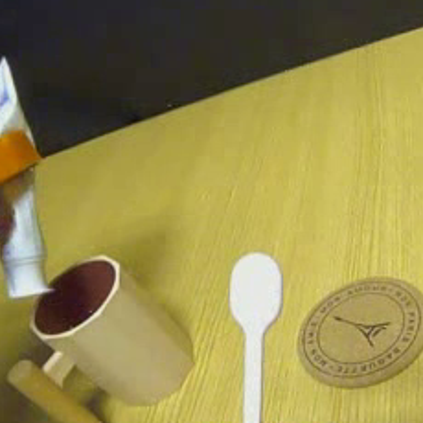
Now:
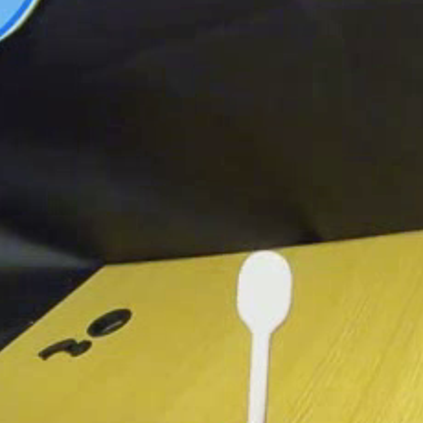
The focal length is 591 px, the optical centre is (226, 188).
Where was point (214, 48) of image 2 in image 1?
[36, 11]
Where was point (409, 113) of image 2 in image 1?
[167, 30]
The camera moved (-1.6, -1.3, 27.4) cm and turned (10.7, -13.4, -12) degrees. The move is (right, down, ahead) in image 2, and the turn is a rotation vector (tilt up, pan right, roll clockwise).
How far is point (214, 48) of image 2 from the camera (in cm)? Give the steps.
Match in image 1: (36, 11)
Lens distortion: too large to triangulate
Depth ≈ 47.1 cm
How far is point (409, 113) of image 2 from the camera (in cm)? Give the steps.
Match in image 1: (167, 30)
Lens distortion: too large to triangulate
Depth ≈ 44.3 cm
